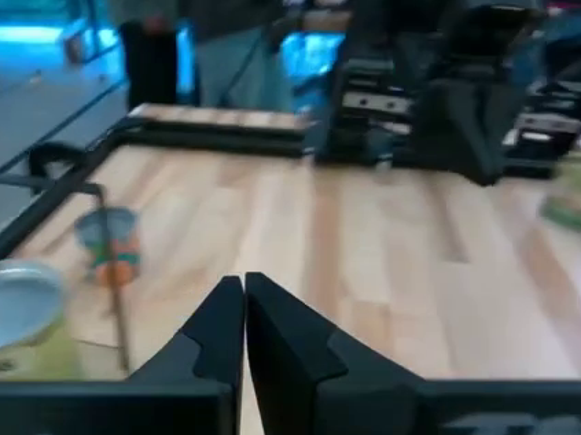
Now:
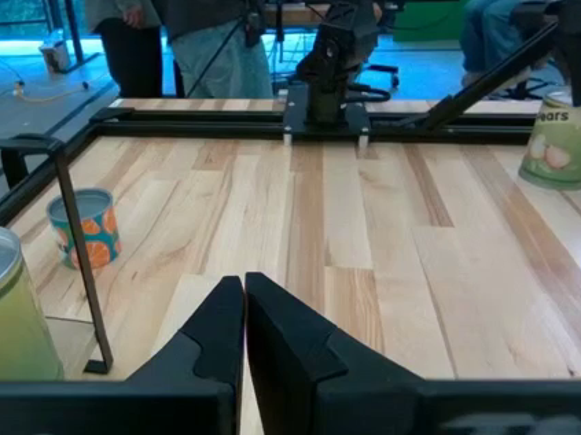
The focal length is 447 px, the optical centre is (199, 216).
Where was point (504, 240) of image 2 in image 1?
[520, 281]
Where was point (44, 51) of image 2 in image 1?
[63, 41]
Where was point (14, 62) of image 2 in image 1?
[32, 49]
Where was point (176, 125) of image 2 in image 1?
[198, 138]
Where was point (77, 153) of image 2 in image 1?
[100, 162]
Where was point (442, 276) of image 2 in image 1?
[457, 315]
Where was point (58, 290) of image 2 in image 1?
[82, 306]
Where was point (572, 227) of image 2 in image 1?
out of view
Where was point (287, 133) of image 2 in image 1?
[308, 154]
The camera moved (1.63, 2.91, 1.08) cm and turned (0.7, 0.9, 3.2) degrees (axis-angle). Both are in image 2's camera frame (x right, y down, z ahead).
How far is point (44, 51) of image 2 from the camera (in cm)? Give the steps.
Same point in image 1: (63, 41)
Lens distortion: small
Without the rotation = (63, 41) rotated by (-0.7, -0.9, -3.2) degrees = (47, 54)
Parallax in x = 47 - 44 = 3 px, too small to triangulate
Depth ≈ 446.5 cm
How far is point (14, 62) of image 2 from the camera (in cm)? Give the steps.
Same point in image 1: (32, 49)
Lens distortion: small
Without the rotation = (32, 49) rotated by (-0.7, -0.9, -3.2) degrees = (16, 64)
Parallax in x = 16 - 14 = 2 px, too small to triangulate
Depth ≈ 486.7 cm
